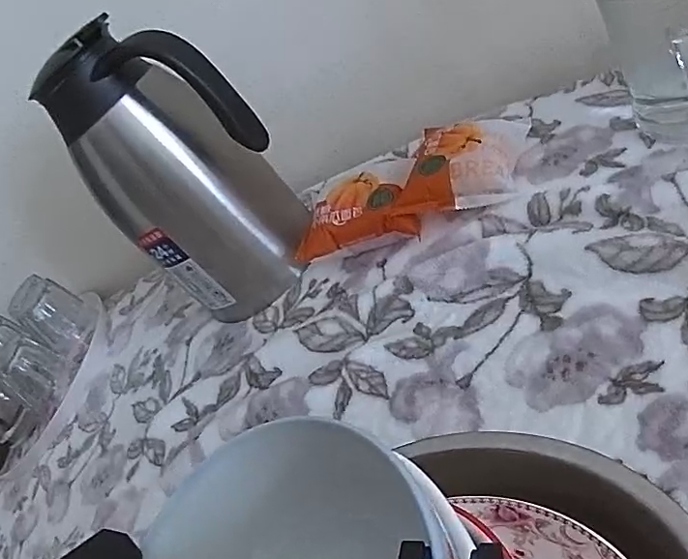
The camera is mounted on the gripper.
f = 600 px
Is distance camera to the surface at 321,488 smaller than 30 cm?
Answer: Yes
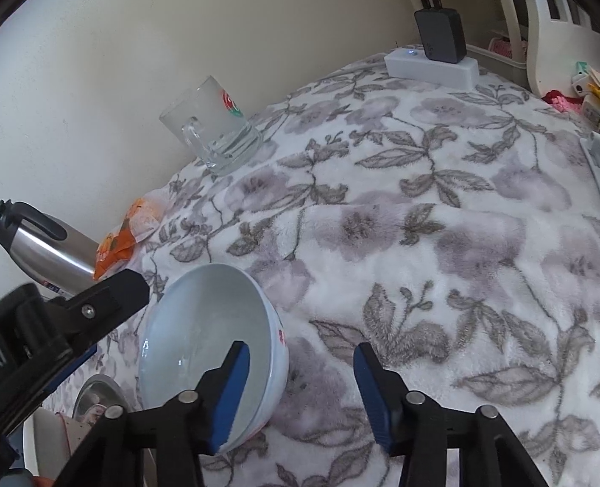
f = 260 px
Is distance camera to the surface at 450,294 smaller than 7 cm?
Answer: No
